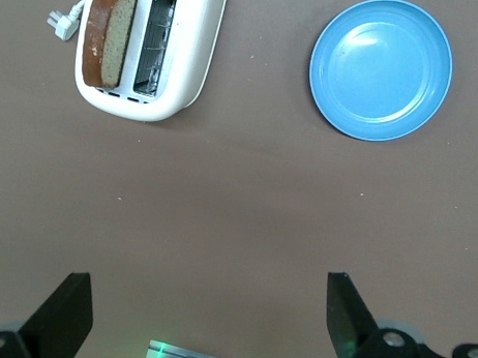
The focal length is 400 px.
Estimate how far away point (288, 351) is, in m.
0.68
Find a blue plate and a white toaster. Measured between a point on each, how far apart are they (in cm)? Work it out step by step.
Blue plate: at (382, 68), depth ≈ 57.2 cm
White toaster: at (199, 0), depth ≈ 42.0 cm
Gap across the image ≈ 25.3 cm
Depth gap = 57.2 − 42.0 = 15.2 cm
Straight-line distance = √(gap across the image² + depth gap²) = √(25.3² + 15.2²) = 29.5 cm
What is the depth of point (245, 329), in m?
0.68
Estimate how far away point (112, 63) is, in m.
0.40
